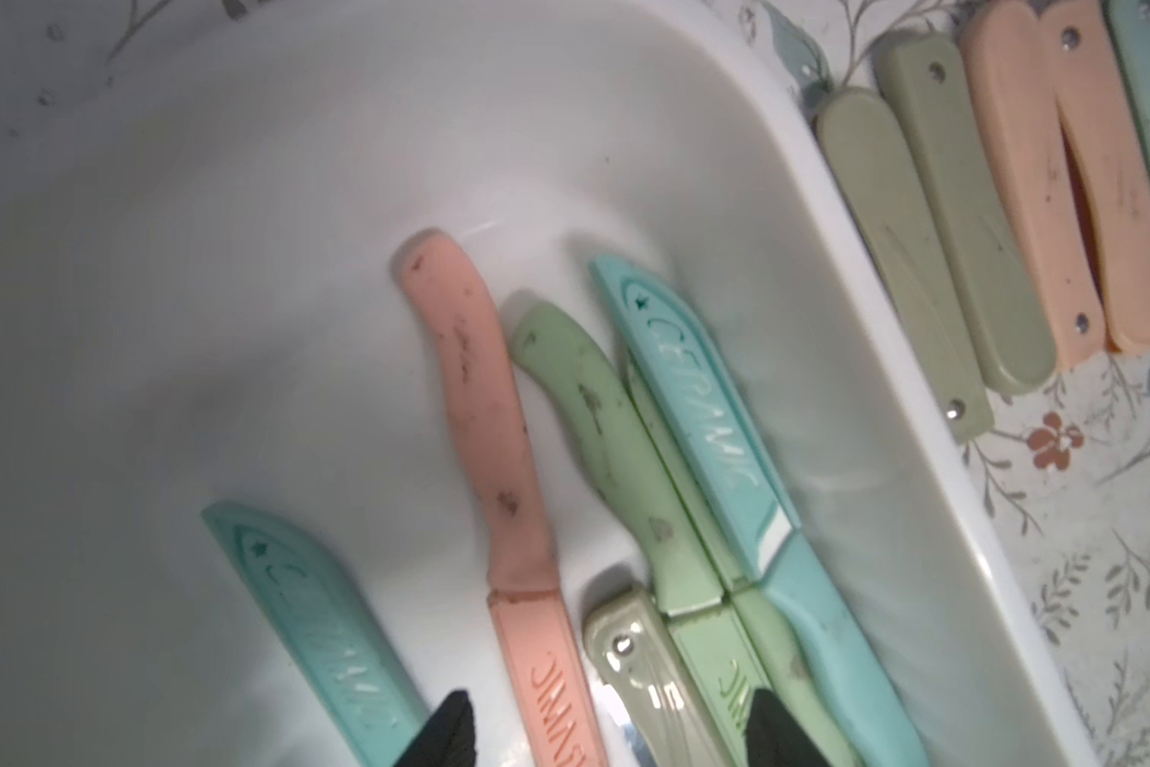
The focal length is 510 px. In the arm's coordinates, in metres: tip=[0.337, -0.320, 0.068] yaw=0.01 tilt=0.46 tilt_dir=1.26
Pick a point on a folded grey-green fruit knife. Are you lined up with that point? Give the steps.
Folded grey-green fruit knife: pixel (660, 727)
Going straight down, the gripper lands at: (582, 620)
Offset right in the picture ≈ 0.022 m
Offset up in the picture ≈ -0.029 m
Picture right, in the arm's axes = (cos(yaw), sin(yaw)) = (cos(0.01), sin(0.01)) = (1.000, 0.010)
Picture up, in the arm's axes = (-sin(yaw), cos(yaw)) = (-0.010, 1.000)
Move = offset right * picture right + offset up * picture up = 0.022 * (1.000, 0.010) + (-0.029) * (-0.010, 1.000) = (0.022, -0.029) m
Goal = tip + move = (0.337, -0.320) + (0.022, -0.029) = (0.359, -0.349) m
Length of the move = sqrt(0.022^2 + (-0.029)^2) = 0.036 m
Lined up (within 0.02 m)? 0.036 >= 0.02, so no
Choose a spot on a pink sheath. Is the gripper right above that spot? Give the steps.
Pink sheath: pixel (563, 727)
Going straight down, the gripper lands at: (582, 620)
Offset right in the picture ≈ -0.005 m
Offset up in the picture ≈ -0.026 m
Picture right, in the arm's axes = (cos(yaw), sin(yaw)) = (cos(0.01), sin(0.01)) = (1.000, 0.010)
Picture up, in the arm's axes = (-sin(yaw), cos(yaw)) = (-0.010, 1.000)
Move = offset right * picture right + offset up * picture up = -0.005 * (1.000, 0.010) + (-0.026) * (-0.010, 1.000) = (-0.005, -0.026) m
Goal = tip + move = (0.337, -0.320) + (-0.005, -0.026) = (0.332, -0.346) m
Length of the move = sqrt((-0.005)^2 + (-0.026)^2) = 0.026 m
Lined up (within 0.02 m)? 0.026 >= 0.02, so no
